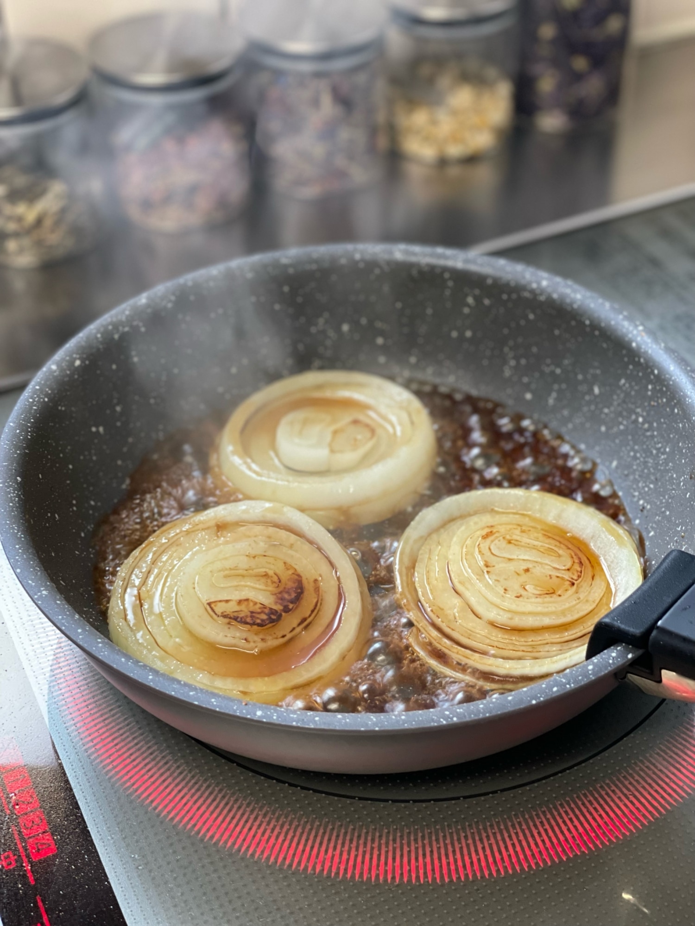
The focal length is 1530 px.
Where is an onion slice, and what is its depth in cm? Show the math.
Location: (242, 601)
Edges: (112, 593), (369, 610)
Apparent size = √((369 − 112)² + (610 − 593)²) = 258 px
True size ≈ 9.7 cm
Depth = focal length × true size ÷ apparent size = 1530 × 9.7 ÷ 258 = 57.5 cm
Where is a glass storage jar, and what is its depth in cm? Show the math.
Location: (172, 119)
Edges: (154, 14), (191, 228)
Apparent size = √((191 − 154)² + (228 − 14)²) = 217 px
True size ≈ 11.2 cm
Depth = focal length × true size ÷ apparent size = 1530 × 11.2 ÷ 217 = 79.0 cm
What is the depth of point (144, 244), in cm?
81.6
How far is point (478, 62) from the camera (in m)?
0.862
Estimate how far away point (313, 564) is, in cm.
58.5
